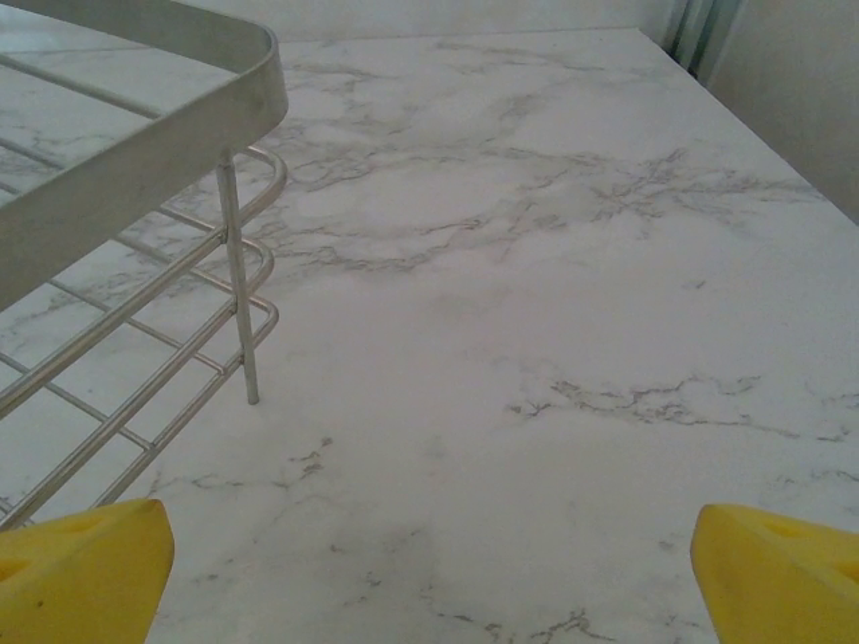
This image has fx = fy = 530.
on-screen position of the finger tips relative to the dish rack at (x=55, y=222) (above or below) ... below
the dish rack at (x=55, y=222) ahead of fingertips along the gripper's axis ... 1.0 centimetres
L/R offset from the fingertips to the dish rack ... left: 5.8 centimetres
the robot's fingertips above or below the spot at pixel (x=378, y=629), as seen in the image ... above
